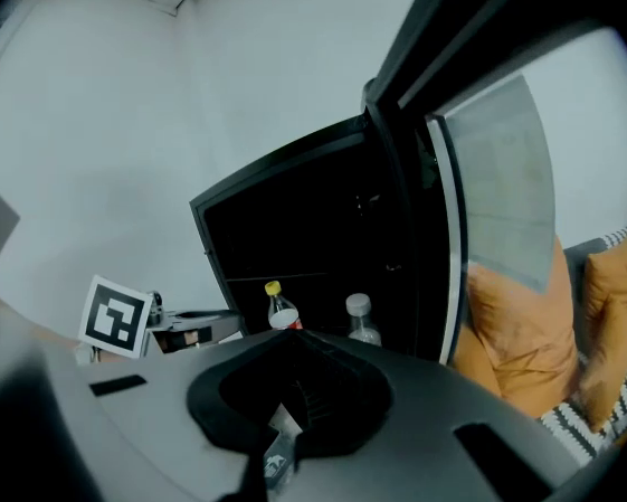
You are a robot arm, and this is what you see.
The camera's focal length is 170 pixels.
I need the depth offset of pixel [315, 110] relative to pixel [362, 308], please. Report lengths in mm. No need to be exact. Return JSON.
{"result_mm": 193}
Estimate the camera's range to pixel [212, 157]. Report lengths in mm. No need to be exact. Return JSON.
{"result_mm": 592}
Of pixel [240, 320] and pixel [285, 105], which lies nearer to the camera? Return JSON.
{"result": "pixel [240, 320]"}
